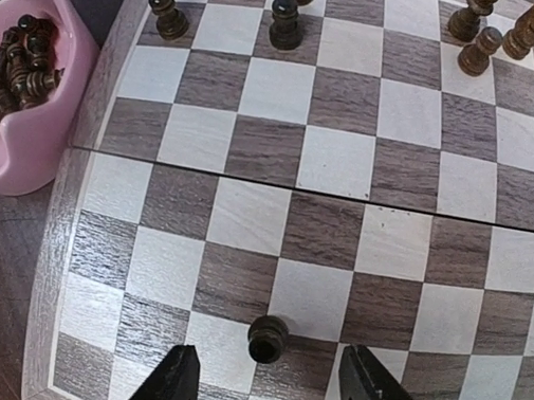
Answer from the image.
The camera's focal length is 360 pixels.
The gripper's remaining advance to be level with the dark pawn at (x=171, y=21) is 11.2 cm.
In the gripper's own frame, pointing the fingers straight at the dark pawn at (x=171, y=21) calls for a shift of 4.6 cm to the left and 9.0 cm up.
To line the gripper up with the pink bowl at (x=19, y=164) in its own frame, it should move 11.9 cm to the left and 3.2 cm up.
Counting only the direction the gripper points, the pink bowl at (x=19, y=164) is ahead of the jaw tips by 7.2 cm.
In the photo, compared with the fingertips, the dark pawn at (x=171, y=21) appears higher.
